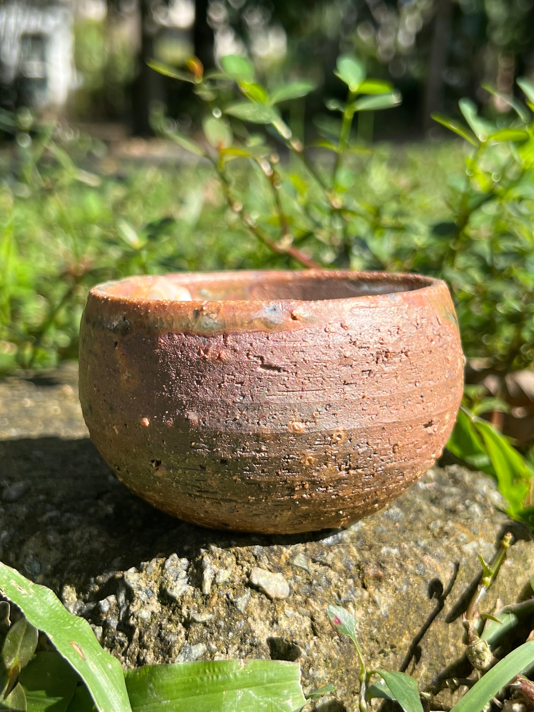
what length is the teacup interior near (265, 285)
Use m.
0.071 metres.
Estimate the true distance between the green leaf near (468, 444) and the teacup interior near (265, 285). Use m.
0.060 metres.
